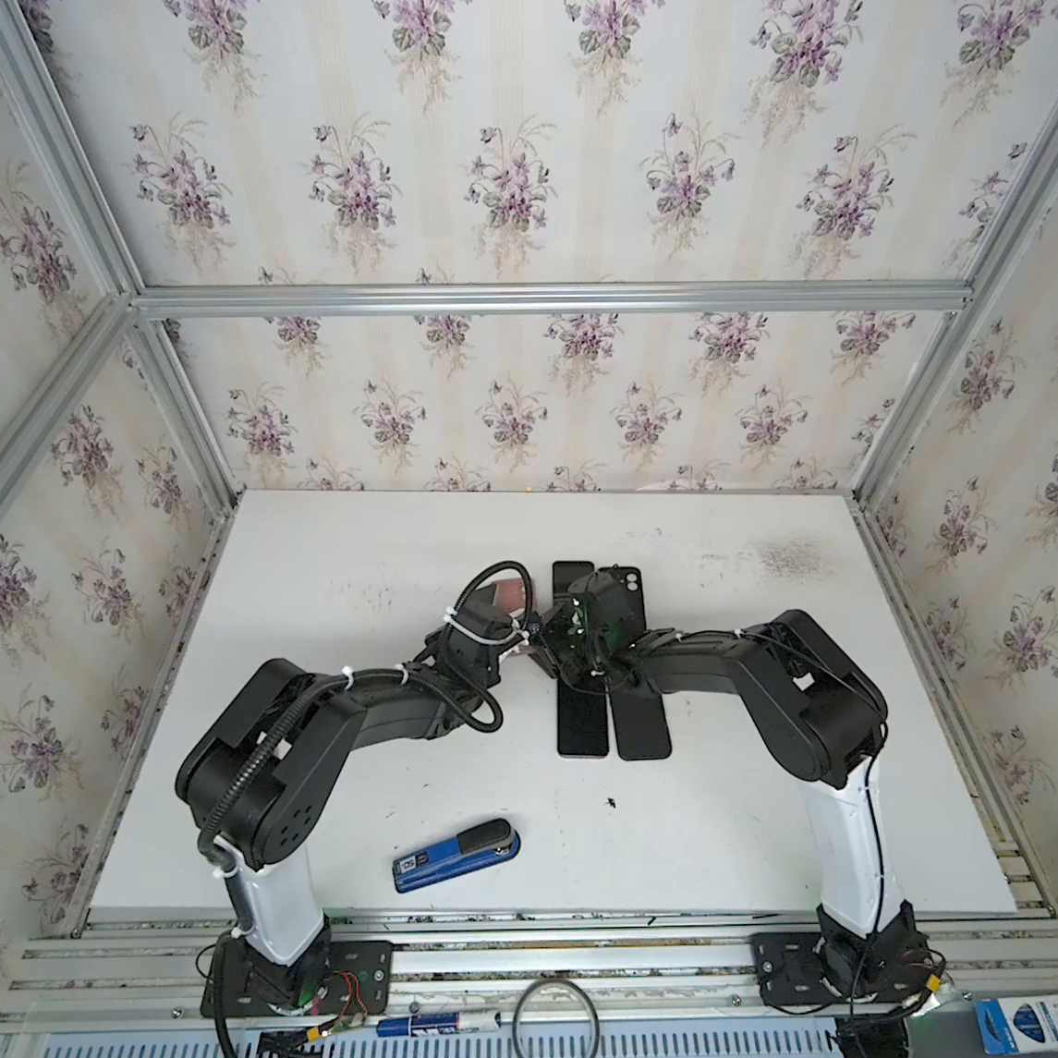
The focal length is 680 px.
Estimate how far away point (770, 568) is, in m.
1.140
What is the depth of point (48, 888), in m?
0.802
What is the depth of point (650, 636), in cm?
81.9
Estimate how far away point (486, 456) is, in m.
1.228
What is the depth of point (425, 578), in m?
1.104
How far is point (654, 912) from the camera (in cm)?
80.9
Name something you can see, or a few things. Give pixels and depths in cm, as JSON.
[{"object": "blue black stapler", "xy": [494, 839], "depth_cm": 79.3}, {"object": "aluminium mounting rail", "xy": [639, 965], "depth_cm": 75.8}]
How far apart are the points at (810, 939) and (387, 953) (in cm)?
47.7
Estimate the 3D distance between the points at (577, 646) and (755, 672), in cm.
34.0
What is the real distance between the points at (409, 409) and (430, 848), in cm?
71.6
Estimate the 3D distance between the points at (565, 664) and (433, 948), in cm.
37.1
